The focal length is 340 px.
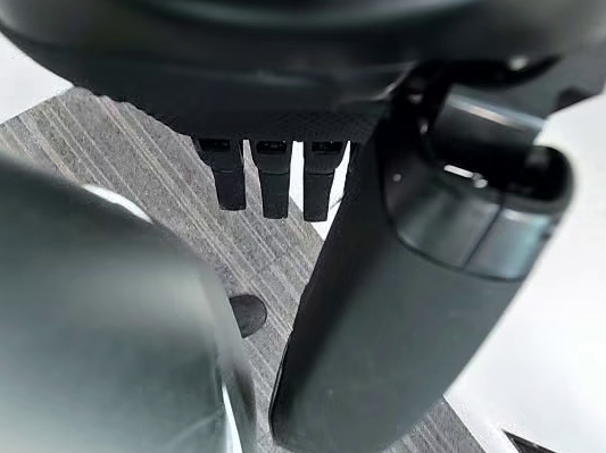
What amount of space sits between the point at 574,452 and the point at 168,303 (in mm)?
522

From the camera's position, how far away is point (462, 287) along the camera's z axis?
0.169 ft

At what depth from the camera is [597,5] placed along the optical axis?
0.044 meters

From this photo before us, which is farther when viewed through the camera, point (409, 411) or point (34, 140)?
point (34, 140)

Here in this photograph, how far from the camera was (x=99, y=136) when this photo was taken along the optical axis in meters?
0.587

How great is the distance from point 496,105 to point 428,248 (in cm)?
2.1

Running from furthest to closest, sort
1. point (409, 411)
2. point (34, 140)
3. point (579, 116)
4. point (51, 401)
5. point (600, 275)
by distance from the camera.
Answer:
point (34, 140) → point (600, 275) → point (579, 116) → point (409, 411) → point (51, 401)

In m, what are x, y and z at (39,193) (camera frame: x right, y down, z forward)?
(-0.054, -0.007, 0.069)

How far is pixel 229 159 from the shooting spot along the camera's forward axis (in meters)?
0.122

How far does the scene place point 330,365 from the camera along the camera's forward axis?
0.209ft

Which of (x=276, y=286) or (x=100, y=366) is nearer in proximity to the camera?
(x=100, y=366)

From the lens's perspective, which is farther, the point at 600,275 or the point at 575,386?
the point at 575,386

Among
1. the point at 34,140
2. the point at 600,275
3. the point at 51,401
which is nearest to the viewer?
the point at 51,401

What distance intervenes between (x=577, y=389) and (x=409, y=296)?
1.270 ft

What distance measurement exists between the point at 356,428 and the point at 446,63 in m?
0.072

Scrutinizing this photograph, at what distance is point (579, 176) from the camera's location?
8.02 inches

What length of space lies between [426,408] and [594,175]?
20.4 cm

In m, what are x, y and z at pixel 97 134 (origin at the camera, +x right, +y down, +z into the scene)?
(-0.352, -0.157, 0.587)

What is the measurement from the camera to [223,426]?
0.207 feet

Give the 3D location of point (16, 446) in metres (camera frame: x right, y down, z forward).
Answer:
(-0.036, 0.028, 0.041)

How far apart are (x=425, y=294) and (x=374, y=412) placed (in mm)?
33

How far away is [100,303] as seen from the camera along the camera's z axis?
0.060m

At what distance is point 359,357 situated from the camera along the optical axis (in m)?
0.062
